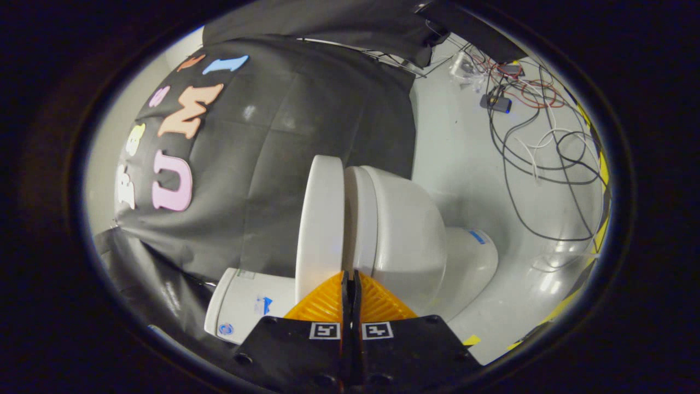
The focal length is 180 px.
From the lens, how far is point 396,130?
0.748 meters

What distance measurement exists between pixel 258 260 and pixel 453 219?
0.799 metres

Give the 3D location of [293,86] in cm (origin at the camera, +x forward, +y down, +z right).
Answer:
(58.0, -58.2, -26.2)

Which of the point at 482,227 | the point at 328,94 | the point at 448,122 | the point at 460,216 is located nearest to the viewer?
the point at 482,227

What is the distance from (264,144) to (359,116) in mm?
417

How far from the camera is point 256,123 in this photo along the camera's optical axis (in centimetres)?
58.0

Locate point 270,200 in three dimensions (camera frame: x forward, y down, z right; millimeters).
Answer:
(660, -16, -330)

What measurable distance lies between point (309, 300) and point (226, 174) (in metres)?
0.727

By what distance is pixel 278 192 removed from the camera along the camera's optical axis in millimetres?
662

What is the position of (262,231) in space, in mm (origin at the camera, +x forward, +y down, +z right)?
(674, 132, -384)

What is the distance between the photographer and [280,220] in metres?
0.685

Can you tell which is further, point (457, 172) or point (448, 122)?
point (448, 122)

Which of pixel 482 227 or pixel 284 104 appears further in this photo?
pixel 284 104

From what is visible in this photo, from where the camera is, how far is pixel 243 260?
667 mm

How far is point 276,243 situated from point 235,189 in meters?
0.312

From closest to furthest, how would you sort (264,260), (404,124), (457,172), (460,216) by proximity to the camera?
(460,216) → (457,172) → (264,260) → (404,124)

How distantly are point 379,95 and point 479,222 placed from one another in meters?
0.748

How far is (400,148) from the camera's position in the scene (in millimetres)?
764

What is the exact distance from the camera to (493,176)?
0.382 meters

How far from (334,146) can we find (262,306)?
682mm

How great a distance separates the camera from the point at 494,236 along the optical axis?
349 mm

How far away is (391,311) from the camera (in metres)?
0.083

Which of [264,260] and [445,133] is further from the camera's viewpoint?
[264,260]
